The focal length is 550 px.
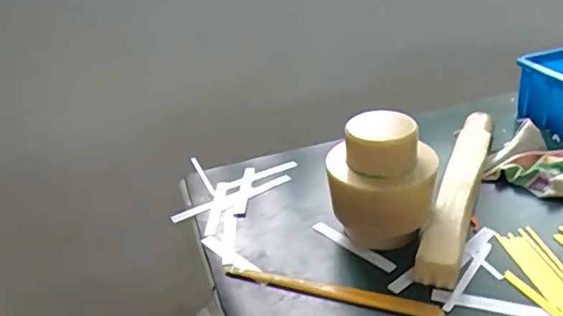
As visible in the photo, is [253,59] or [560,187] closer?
[560,187]

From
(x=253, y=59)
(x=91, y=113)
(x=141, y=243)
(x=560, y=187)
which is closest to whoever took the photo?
(x=560, y=187)

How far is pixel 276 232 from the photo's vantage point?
622 millimetres

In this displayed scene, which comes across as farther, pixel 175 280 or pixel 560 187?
pixel 175 280

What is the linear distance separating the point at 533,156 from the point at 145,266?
882 millimetres

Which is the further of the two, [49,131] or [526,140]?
[49,131]

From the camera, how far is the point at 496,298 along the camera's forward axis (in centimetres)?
50.6

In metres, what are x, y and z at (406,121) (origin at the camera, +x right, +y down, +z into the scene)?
(0.130, -0.039, 0.571)

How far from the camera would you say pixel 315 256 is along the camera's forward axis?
1.921 feet

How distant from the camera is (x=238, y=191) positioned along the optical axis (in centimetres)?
69.3

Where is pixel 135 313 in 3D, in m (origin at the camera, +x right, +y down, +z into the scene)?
(-0.349, 0.371, 1.304)

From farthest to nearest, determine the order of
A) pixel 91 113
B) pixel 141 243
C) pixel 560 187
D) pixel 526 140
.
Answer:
pixel 141 243 > pixel 91 113 > pixel 526 140 > pixel 560 187

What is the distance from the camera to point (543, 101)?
762 mm

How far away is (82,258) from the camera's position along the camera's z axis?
4.002 ft

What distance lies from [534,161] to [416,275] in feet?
0.87

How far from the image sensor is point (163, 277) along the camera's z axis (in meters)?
1.28

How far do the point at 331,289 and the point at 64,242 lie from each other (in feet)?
2.83

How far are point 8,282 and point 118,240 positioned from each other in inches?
11.24

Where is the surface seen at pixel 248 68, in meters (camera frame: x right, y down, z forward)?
(-0.068, -0.183, 1.120)

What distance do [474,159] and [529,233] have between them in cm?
11.9

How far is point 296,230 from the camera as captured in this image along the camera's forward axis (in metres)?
0.62

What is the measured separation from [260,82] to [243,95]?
0.06 metres

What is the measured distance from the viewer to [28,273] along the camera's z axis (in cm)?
125.0
